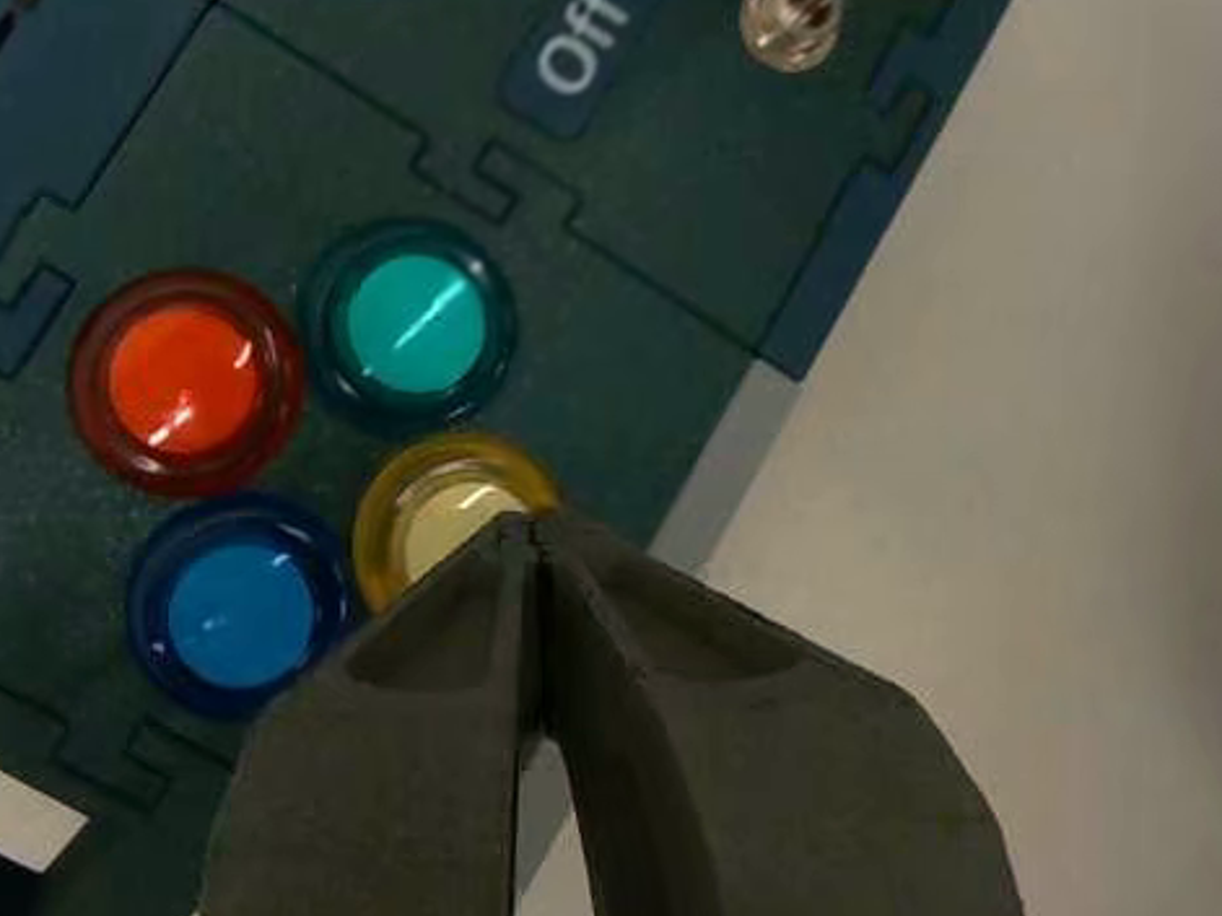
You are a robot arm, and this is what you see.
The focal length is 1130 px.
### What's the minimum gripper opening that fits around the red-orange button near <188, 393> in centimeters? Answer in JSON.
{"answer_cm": 3.2}

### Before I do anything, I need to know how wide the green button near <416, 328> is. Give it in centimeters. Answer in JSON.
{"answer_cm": 2.0}

